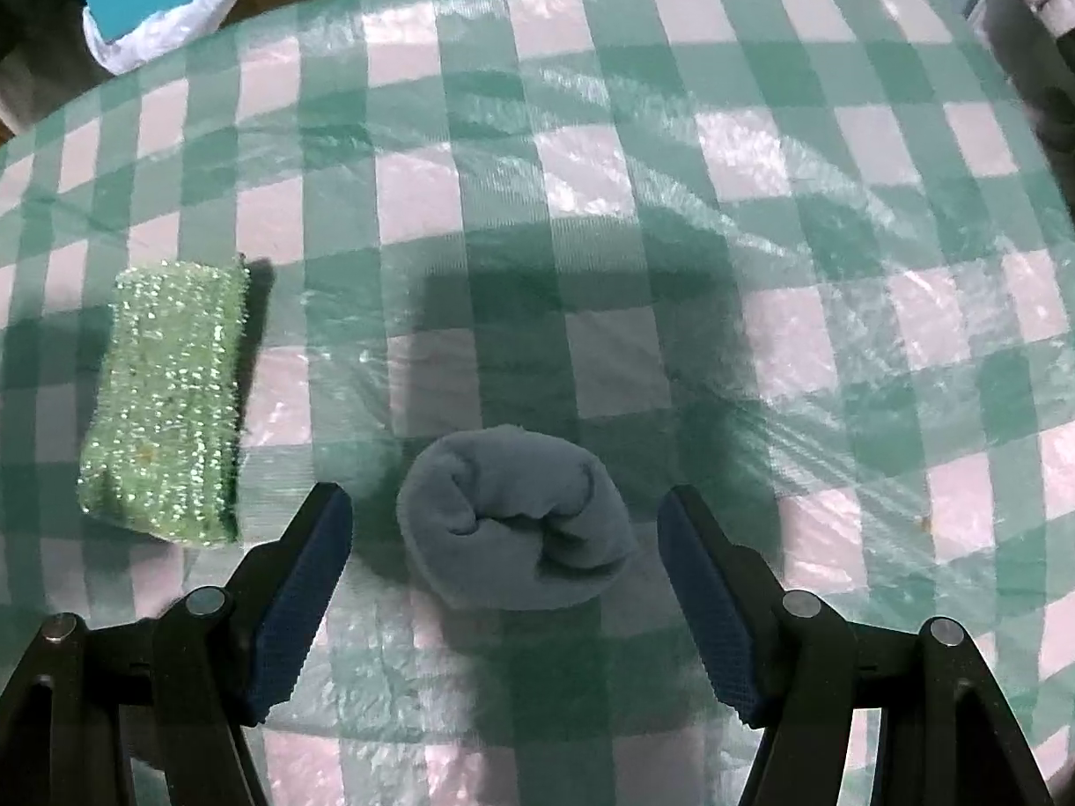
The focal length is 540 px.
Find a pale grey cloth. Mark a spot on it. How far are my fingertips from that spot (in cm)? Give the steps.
Where the fingertips would meet: at (511, 507), depth ≈ 12.9 cm
Pale grey cloth: at (511, 517), depth ≈ 12.1 cm
Forward = object depth - fingertip depth = 12.1 - 12.9 = -0.8 cm
Right of the fingertips ≈ 0.0 cm
Down from the fingertips ≈ 0.0 cm
Total distance = √(forward² + right² + down²) = √((-0.8)² + 0.0² + 0.0²) = 0.8 cm
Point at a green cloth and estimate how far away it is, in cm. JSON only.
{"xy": [722, 219], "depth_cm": 17.1}
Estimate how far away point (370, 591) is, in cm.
15.7
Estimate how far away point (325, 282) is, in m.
0.182
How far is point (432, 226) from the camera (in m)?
0.182
